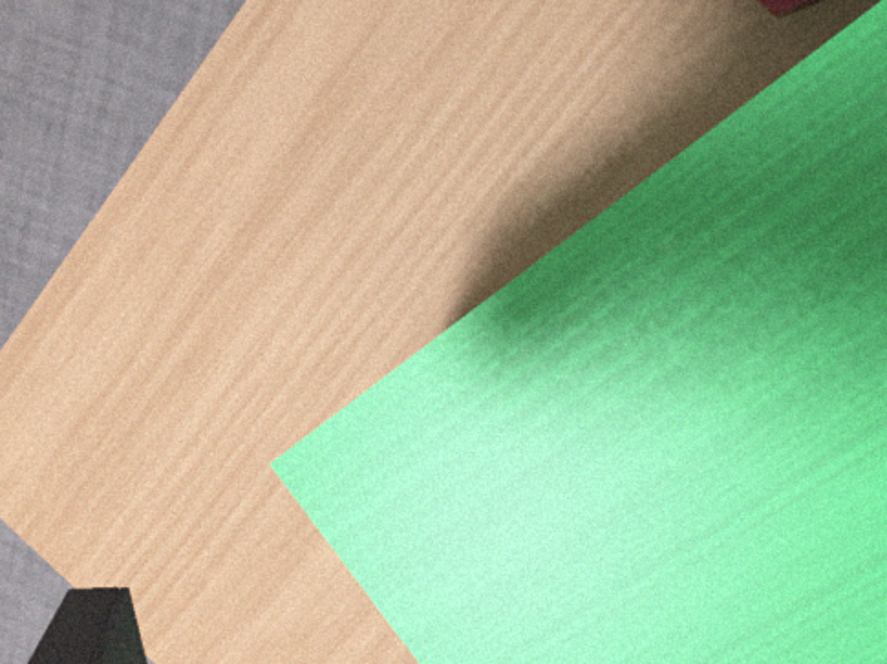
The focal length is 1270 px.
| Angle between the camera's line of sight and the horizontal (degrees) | 71 |
